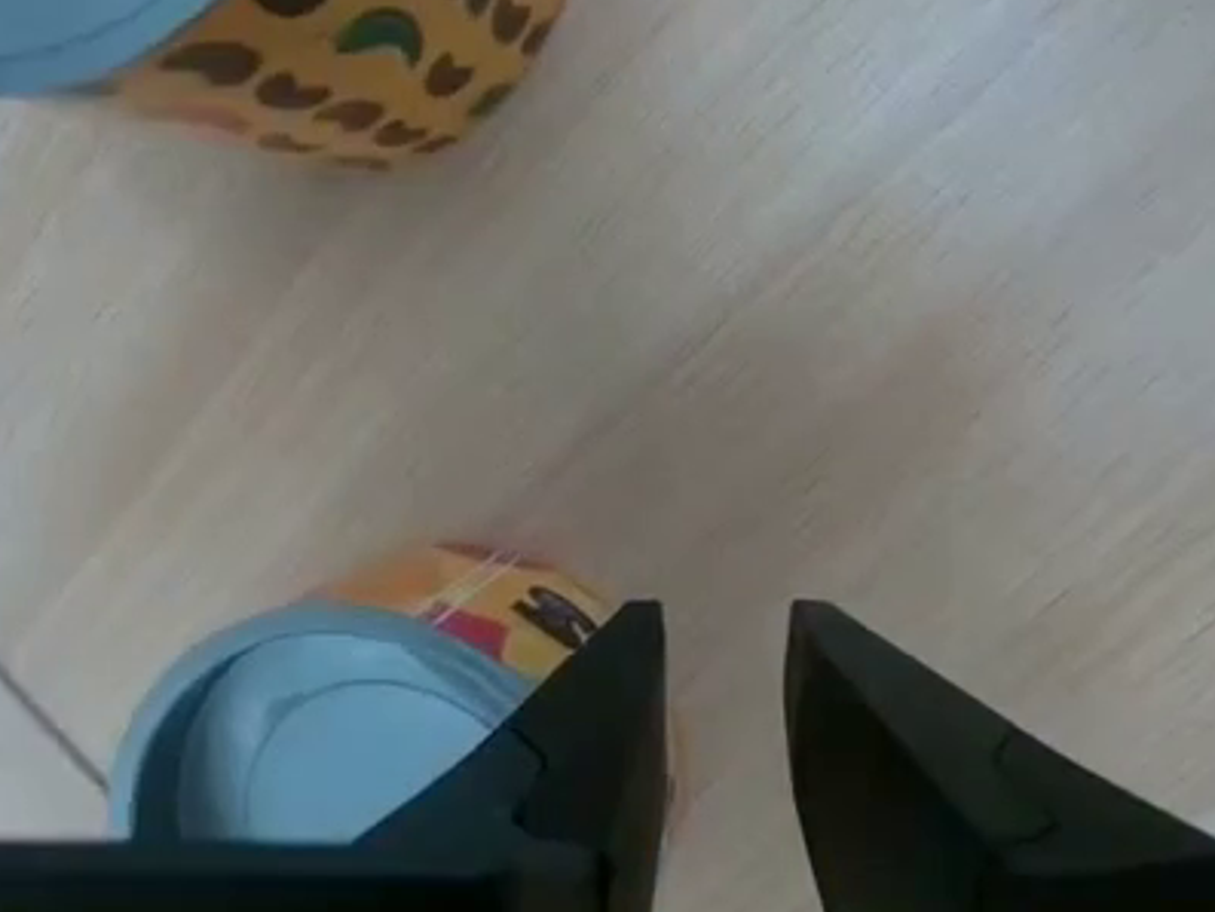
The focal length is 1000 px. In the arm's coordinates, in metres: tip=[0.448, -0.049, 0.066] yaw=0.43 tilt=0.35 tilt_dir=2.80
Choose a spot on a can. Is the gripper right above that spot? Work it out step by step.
Can: at (332, 41)
Where the gripper would land: (758, 602)
Error right in the picture ≈ -0.032 m
Error up in the picture ≈ 0.060 m
Picture right, in the arm's axes = (cos(yaw), sin(yaw)) = (cos(0.43), sin(0.43)) = (0.909, 0.417)
Picture up, in the arm's axes = (-sin(yaw), cos(yaw)) = (-0.417, 0.909)
Move = error right · picture right + error up · picture up = -0.032 · (0.909, 0.417) + 0.060 · (-0.417, 0.909) = (-0.054, 0.041) m
New position = tip + move = (0.448, -0.049) + (-0.054, 0.041) = (0.394, -0.008) m
Distance to move = √((-0.054)² + 0.041²) = 0.068 m
Lined up (within 0.02 m)? 0.068 ≥ 0.02, so no
